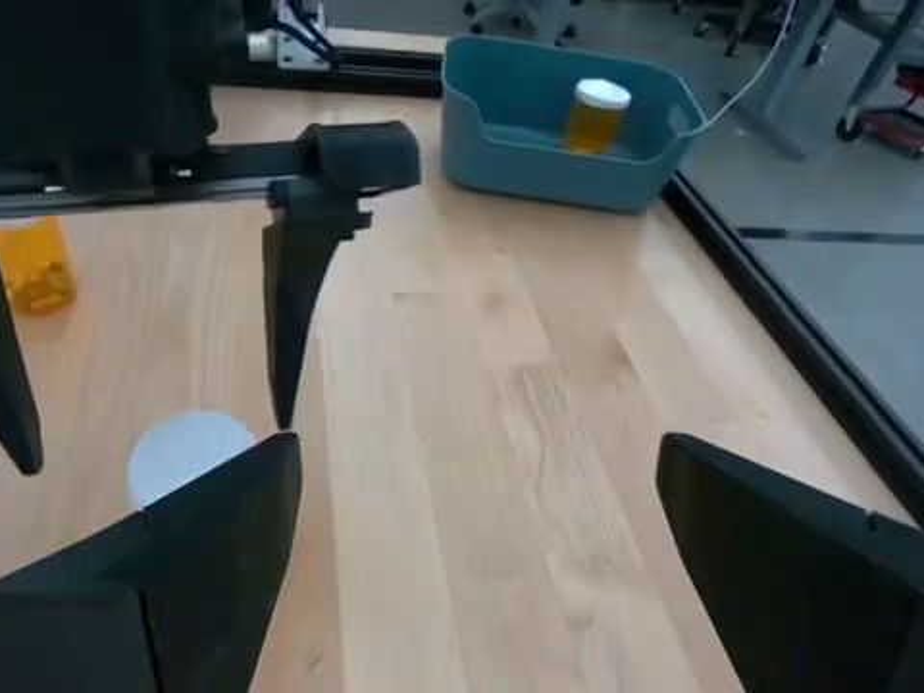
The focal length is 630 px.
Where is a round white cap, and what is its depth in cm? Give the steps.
Position in the image: (199, 439)
Endpoints: (127, 480), (234, 419)
Size in the image = √((234 − 127)² + (480 − 419)²) = 123 px
Actual size ≈ 4.1 cm
Distance from the camera = focal length × actual size ÷ size in the image = 630 × 4.1 ÷ 123 = 21.0 cm
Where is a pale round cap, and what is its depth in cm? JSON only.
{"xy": [597, 93], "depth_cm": 50.4}
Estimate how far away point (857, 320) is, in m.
1.909
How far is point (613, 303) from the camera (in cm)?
42.0
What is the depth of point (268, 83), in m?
0.591
